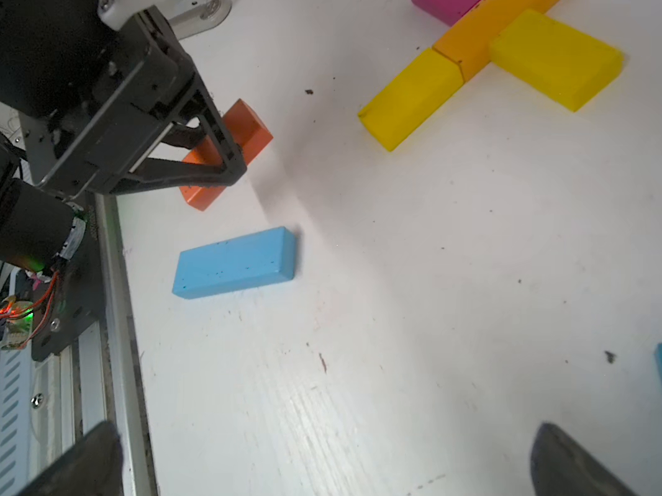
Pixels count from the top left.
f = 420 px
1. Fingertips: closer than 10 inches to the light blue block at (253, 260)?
yes
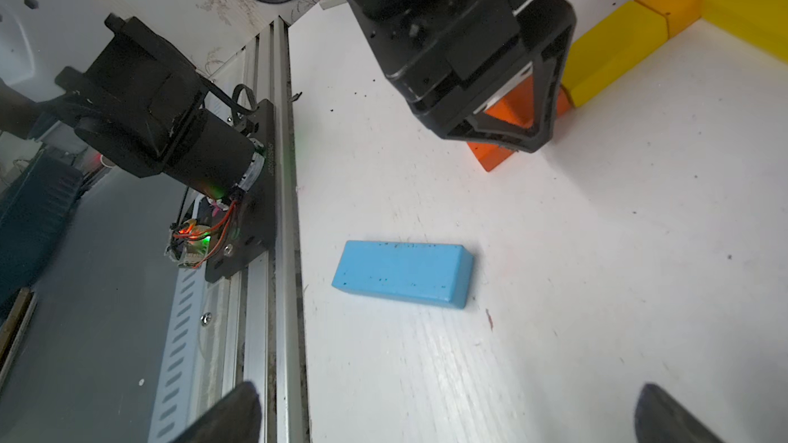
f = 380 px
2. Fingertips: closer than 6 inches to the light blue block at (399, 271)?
yes
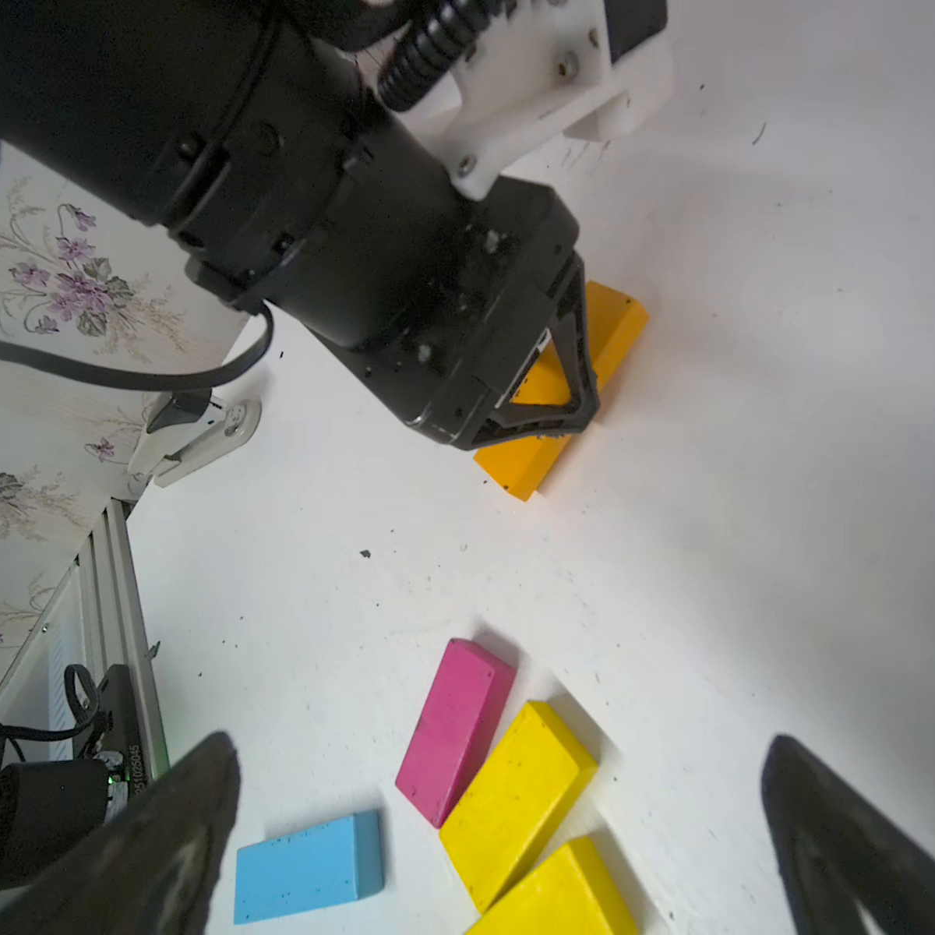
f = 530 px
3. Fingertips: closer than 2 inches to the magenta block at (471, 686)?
no
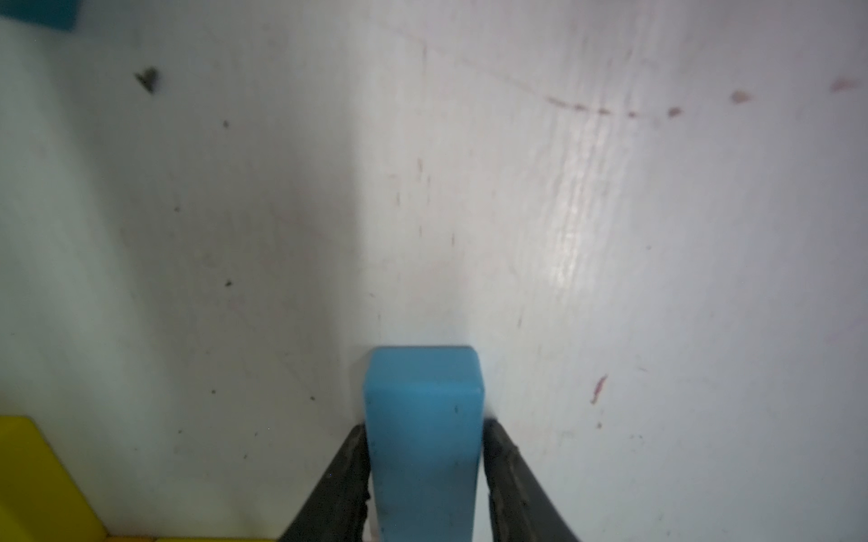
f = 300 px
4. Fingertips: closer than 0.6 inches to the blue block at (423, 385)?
no
